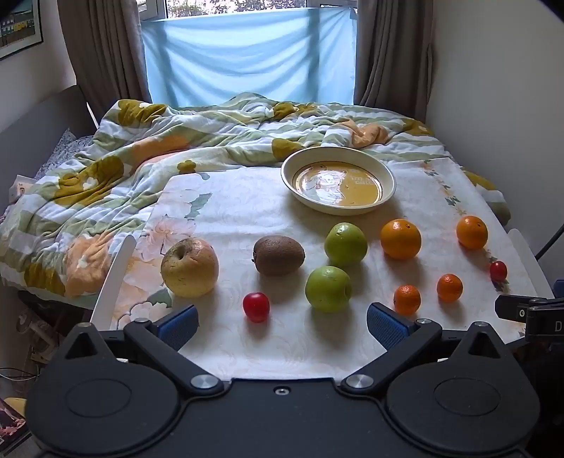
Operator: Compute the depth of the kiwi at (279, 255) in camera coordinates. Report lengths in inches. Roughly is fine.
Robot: That's 12 inches.
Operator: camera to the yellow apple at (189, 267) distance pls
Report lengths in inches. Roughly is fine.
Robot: It's roughly 10 inches from the lens.
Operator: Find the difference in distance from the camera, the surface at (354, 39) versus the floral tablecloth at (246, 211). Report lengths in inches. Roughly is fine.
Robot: 29 inches more distance.
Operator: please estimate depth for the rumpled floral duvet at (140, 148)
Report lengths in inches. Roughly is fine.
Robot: 33 inches or so.
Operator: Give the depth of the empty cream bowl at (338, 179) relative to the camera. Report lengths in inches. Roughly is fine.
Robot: I'd say 18 inches.
